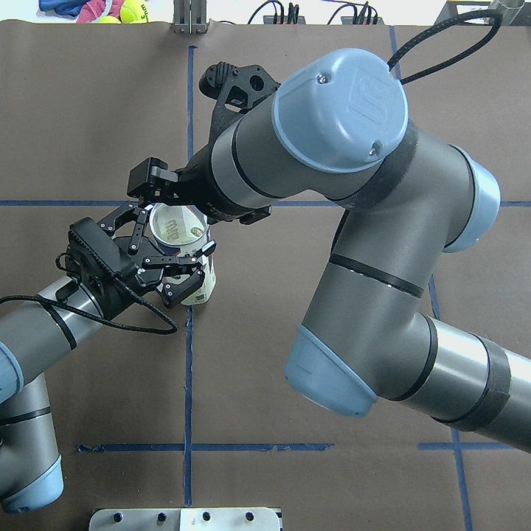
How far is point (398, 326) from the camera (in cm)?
38.0
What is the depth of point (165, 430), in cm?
76.5
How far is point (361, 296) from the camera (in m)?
0.376
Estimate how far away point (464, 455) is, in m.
0.758
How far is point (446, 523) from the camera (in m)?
0.722
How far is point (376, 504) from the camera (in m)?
0.732
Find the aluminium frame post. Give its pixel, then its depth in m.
(189, 16), 0.992 m
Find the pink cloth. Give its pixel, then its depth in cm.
(91, 11), 116.3 cm
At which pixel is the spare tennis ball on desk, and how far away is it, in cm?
(132, 11), 111.4 cm
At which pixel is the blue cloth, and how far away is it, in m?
(73, 8), 1.172 m
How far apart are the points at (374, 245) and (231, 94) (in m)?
0.194
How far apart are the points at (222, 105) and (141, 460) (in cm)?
52.6
